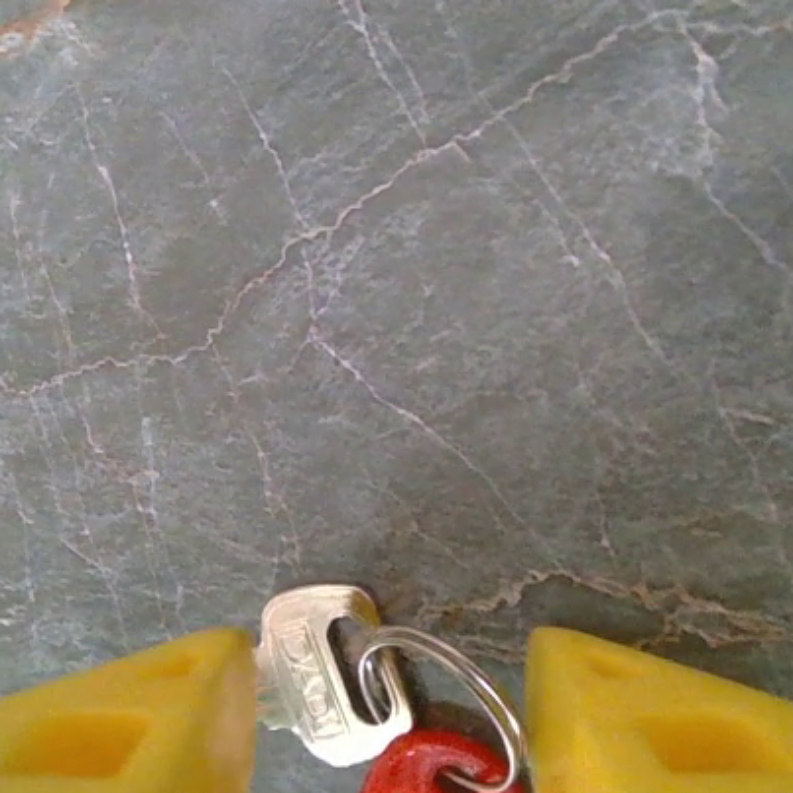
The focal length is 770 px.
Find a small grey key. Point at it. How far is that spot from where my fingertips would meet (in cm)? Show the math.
Where the fingertips would meet: at (392, 664), depth ≈ 9.3 cm
Small grey key: at (305, 697), depth ≈ 10.8 cm
Ahead = object depth - fingertip depth = 10.8 - 9.3 = 1.5 cm
Right of the fingertips ≈ -1.2 cm
Down from the fingertips ≈ 1.0 cm
Distance = sqrt(ahead^2 + right^2 + down^2) = sqrt(1.5^2 + (-1.2)^2 + 1.0^2) = 2.2 cm
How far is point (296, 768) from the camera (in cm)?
11.2
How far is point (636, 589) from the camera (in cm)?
8.8
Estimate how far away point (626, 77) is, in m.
0.08
